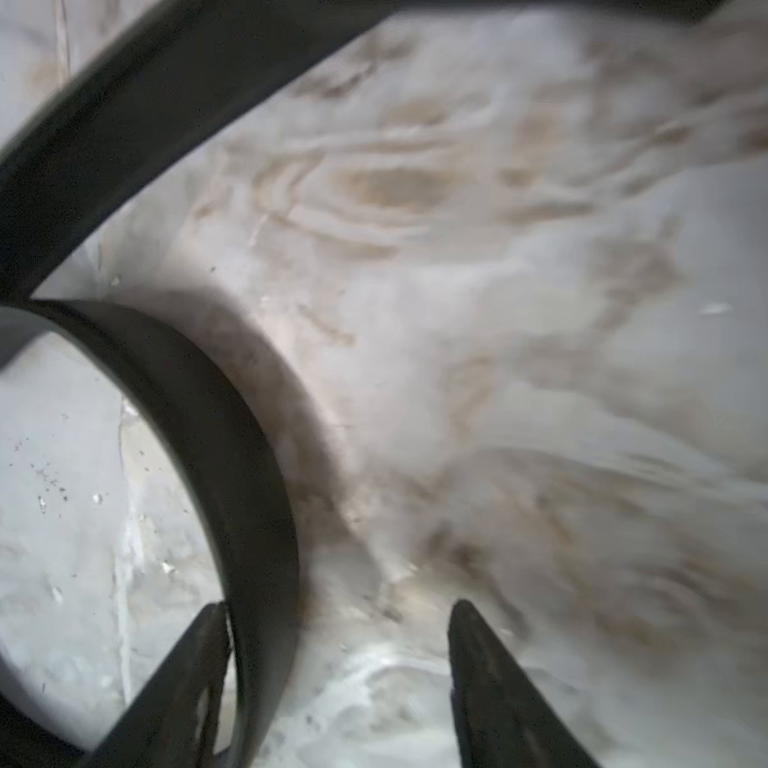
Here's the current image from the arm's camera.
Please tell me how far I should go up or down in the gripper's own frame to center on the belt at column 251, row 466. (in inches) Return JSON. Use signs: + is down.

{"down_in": -0.7}

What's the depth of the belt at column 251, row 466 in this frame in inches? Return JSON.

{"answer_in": 4.6}

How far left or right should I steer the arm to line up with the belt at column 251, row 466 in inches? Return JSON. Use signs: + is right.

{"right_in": -1.0}

